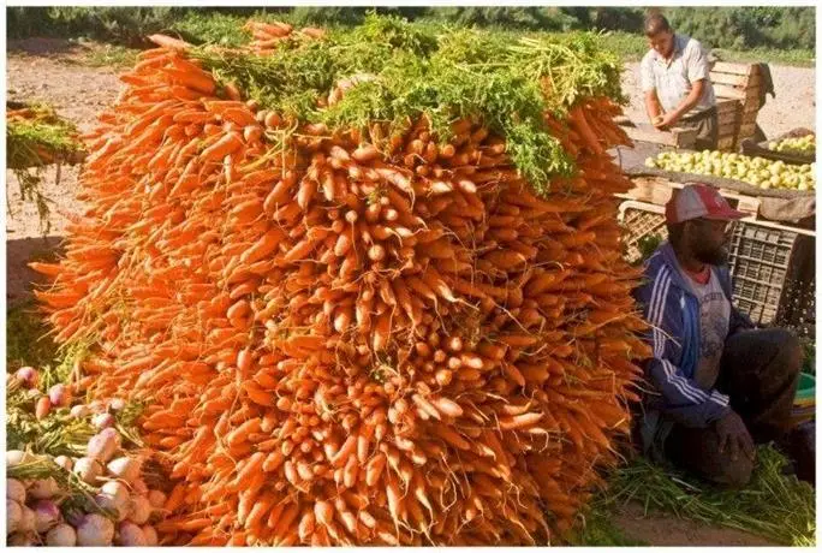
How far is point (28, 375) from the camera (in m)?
4.65
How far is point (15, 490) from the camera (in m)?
3.65
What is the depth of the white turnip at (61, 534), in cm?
370.1
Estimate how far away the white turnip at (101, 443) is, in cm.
401.6
